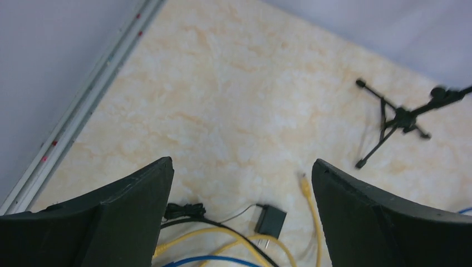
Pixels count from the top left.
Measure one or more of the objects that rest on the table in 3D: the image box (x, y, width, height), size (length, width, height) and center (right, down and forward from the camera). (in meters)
1. black power adapter: [255, 205, 32, 34], [0.044, 0.038, 0.027], [0.054, 0.142, 0.389] m

